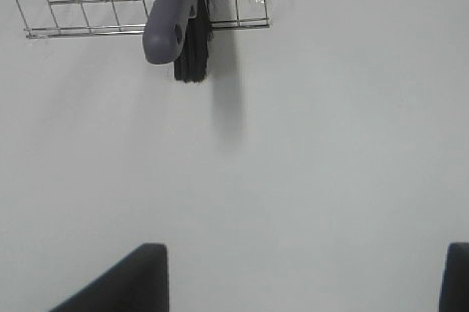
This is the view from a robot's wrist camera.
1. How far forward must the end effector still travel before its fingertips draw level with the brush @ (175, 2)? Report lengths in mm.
About 356 mm.
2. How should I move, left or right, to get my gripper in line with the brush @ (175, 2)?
Left.
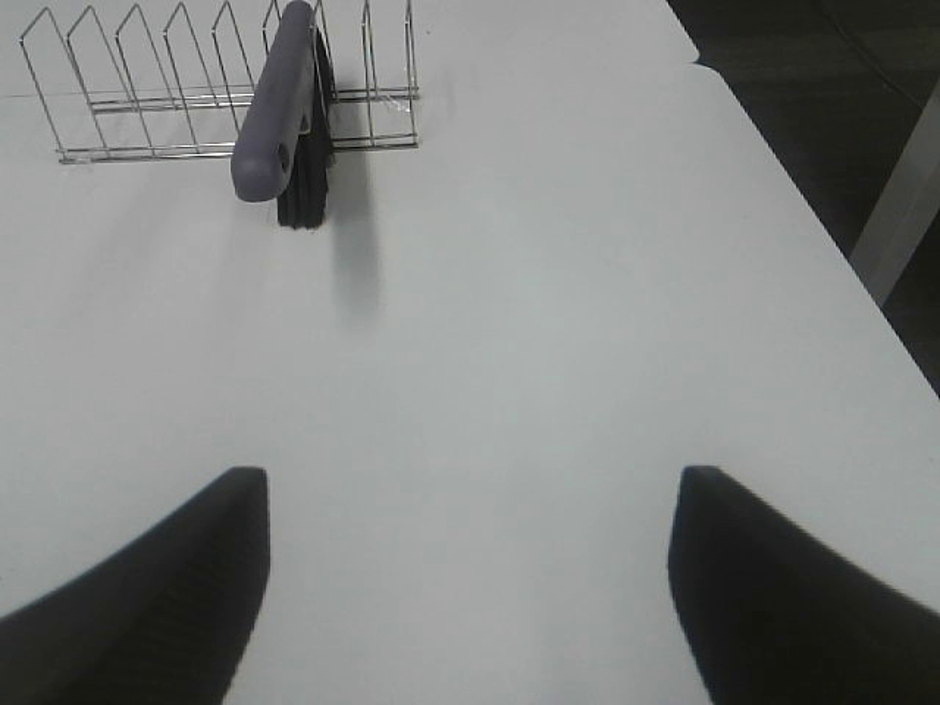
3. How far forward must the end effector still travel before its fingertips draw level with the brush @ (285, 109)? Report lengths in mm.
About 364 mm.
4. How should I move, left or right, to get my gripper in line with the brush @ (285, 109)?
Left.
